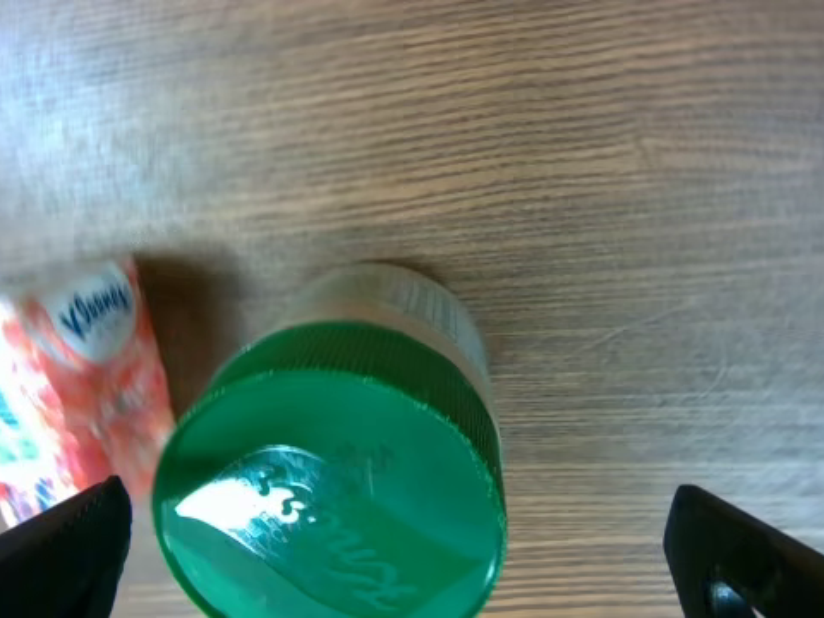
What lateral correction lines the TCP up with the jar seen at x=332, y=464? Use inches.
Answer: 0.4 left
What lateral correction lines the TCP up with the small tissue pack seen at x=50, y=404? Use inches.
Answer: 3.4 left
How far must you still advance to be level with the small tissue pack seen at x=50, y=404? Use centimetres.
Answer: 4.1
